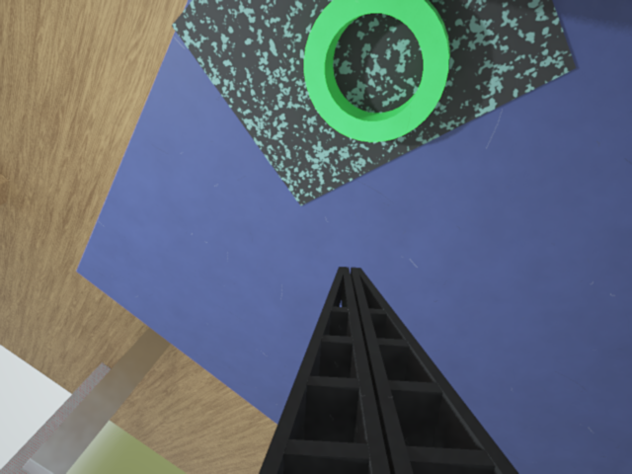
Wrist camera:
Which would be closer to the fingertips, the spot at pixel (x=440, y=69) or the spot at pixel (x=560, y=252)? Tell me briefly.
the spot at pixel (x=440, y=69)

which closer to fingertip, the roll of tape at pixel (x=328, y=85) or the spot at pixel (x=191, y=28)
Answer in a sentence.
I'd say the roll of tape.

